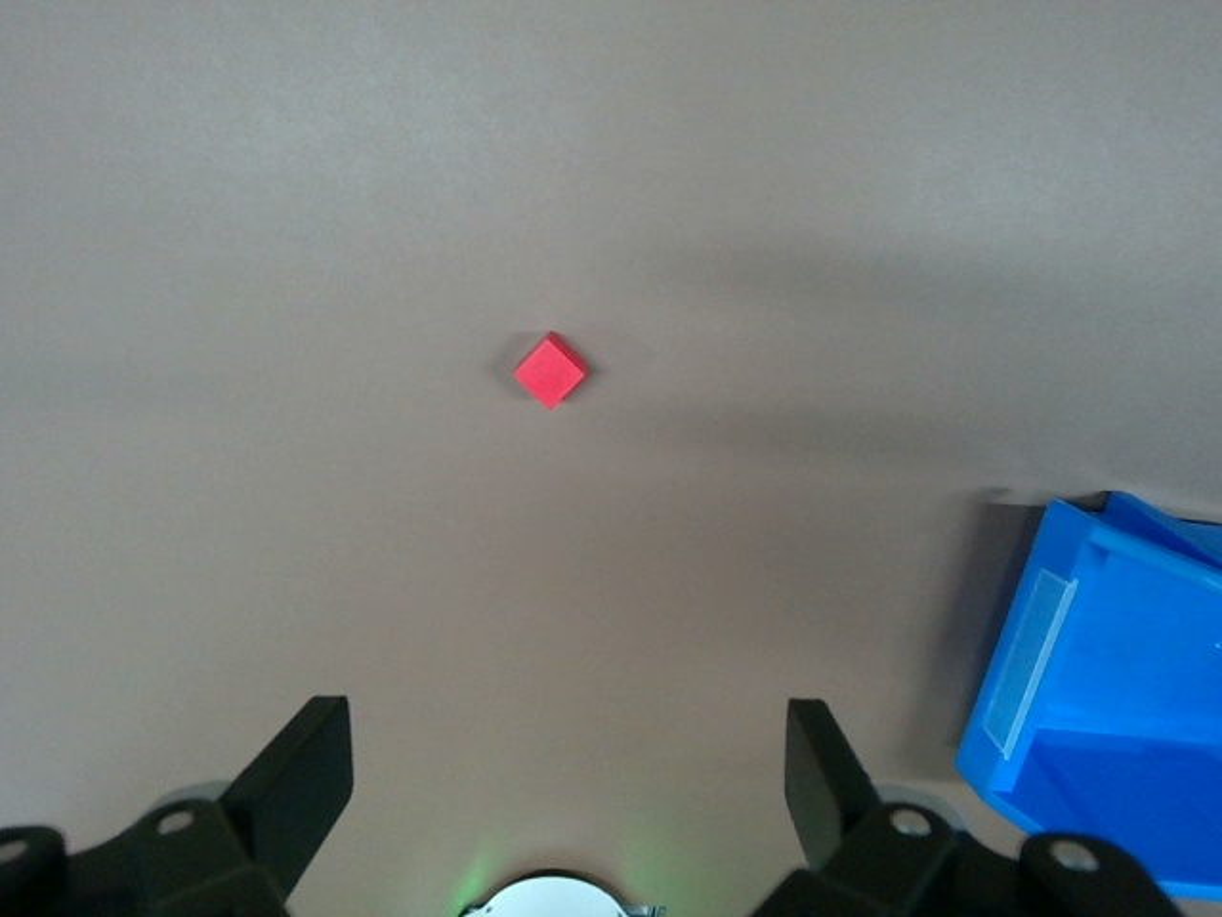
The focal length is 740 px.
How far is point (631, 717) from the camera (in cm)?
63.1
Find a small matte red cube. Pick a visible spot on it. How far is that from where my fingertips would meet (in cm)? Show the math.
Where the fingertips would meet: at (570, 746), depth ≈ 16.4 cm
Small matte red cube: at (548, 373), depth ≈ 50.4 cm
Ahead = object depth - fingertip depth = 50.4 - 16.4 = 34.0 cm
Right of the fingertips ≈ -3.6 cm
Down from the fingertips ≈ -12.6 cm
Distance = sqrt(ahead^2 + right^2 + down^2) = sqrt(34.0^2 + (-3.6)^2 + (-12.6)^2) = 36.4 cm
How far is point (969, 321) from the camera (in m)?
0.517
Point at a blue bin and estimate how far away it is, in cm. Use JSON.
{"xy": [1093, 736], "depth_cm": 63.4}
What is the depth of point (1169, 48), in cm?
45.9
